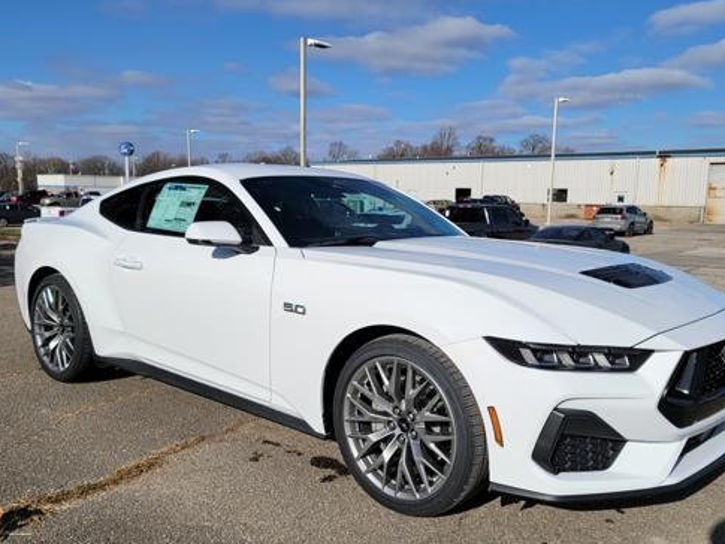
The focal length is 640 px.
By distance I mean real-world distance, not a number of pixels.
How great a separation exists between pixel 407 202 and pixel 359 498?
2109mm

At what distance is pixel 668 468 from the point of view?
7.93 feet

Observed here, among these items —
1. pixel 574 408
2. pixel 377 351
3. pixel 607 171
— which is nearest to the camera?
pixel 574 408

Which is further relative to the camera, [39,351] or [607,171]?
[607,171]

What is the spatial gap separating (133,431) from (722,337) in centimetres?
315

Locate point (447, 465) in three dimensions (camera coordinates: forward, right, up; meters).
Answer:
(2.64, 0.35, -0.80)

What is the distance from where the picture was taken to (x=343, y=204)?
12.9 ft

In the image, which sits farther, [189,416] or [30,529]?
[189,416]

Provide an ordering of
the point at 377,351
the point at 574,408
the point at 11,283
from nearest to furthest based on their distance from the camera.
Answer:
the point at 574,408, the point at 377,351, the point at 11,283

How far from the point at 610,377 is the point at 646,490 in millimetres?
463

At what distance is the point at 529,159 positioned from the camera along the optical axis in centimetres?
5501

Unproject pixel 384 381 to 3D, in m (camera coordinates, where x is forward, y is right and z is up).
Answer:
(2.82, 0.10, -0.48)

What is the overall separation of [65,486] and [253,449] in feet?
3.11

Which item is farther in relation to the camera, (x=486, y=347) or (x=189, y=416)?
(x=189, y=416)

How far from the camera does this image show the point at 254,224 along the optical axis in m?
3.50

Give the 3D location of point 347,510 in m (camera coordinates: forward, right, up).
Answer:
(2.90, -0.07, -1.08)

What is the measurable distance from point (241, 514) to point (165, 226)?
192cm

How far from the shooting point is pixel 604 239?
1848 cm

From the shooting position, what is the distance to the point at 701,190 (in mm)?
45875

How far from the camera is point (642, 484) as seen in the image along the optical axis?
2393 mm

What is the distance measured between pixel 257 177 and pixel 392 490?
6.50 feet

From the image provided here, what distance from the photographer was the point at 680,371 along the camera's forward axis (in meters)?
2.44

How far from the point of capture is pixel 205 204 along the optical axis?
388 cm
